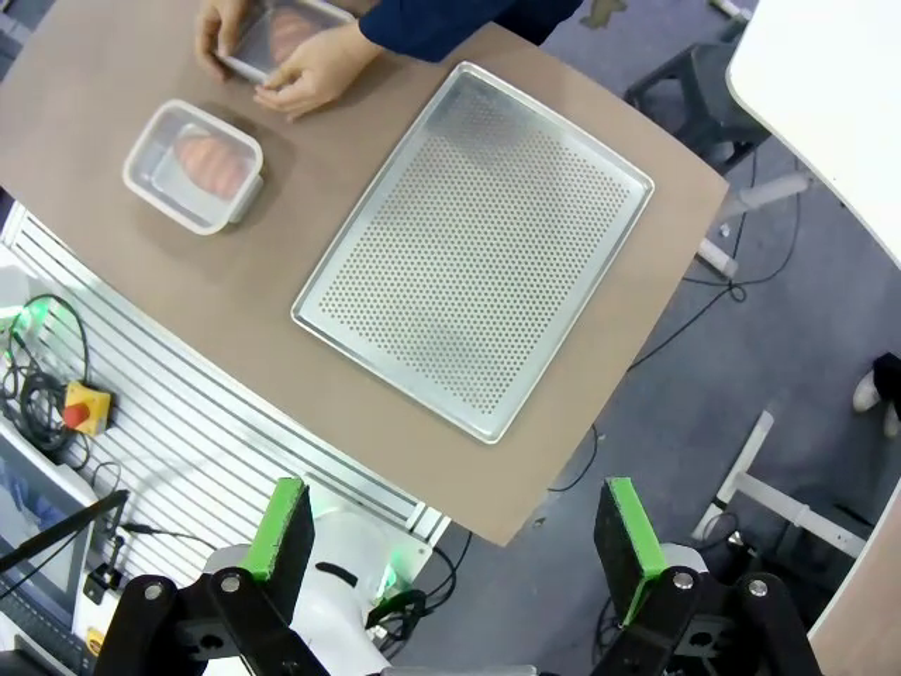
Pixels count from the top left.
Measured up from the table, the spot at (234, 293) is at 0.0 cm.
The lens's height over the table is 63.2 cm.
